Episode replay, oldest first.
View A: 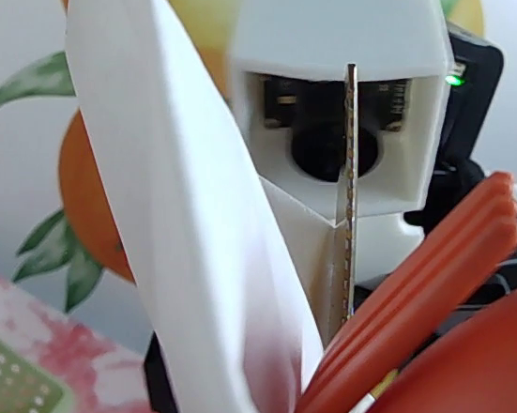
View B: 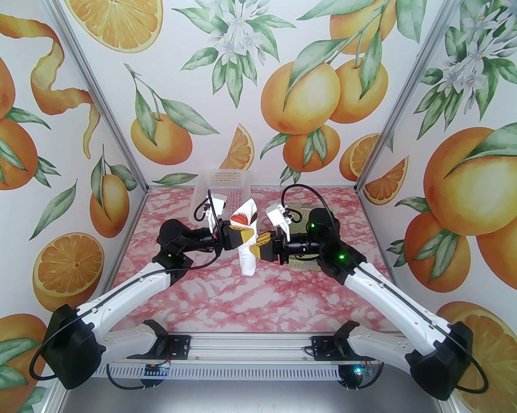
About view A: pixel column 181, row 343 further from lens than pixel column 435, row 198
no
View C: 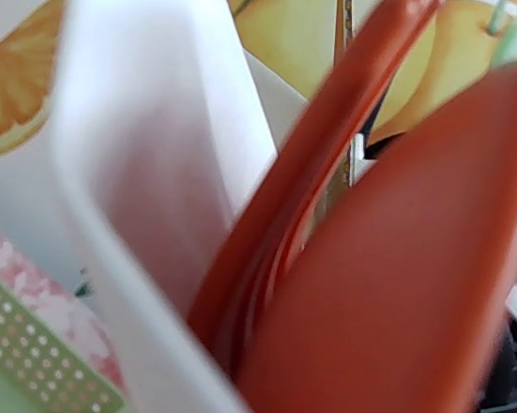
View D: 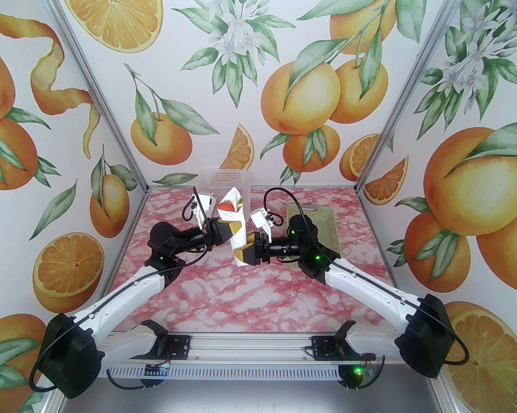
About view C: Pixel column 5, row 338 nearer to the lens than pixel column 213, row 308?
no
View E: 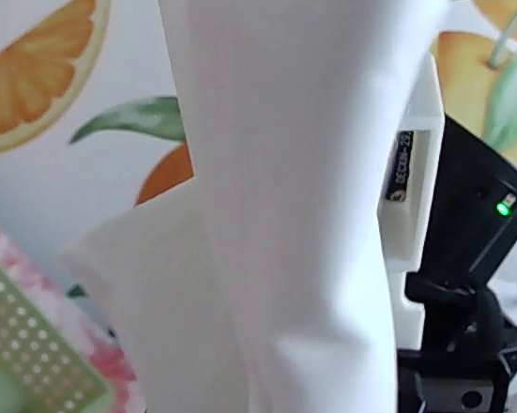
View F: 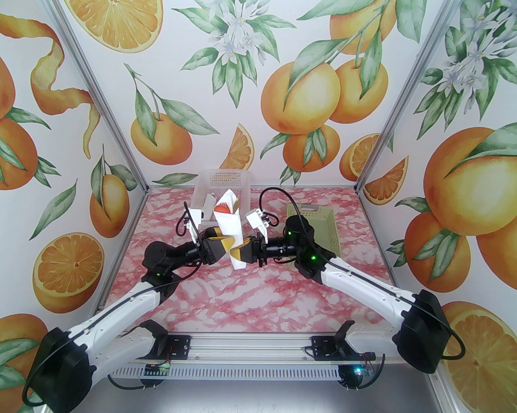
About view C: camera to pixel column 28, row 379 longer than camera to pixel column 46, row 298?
no
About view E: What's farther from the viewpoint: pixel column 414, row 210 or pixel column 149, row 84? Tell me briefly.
Pixel column 149, row 84, I'd say.
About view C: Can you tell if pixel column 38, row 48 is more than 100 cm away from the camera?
no
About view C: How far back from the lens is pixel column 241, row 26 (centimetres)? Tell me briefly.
71.1 cm.
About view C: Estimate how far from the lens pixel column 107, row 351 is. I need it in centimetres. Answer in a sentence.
It's about 70.6 cm away.
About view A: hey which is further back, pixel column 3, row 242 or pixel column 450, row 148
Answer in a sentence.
I think pixel column 3, row 242.
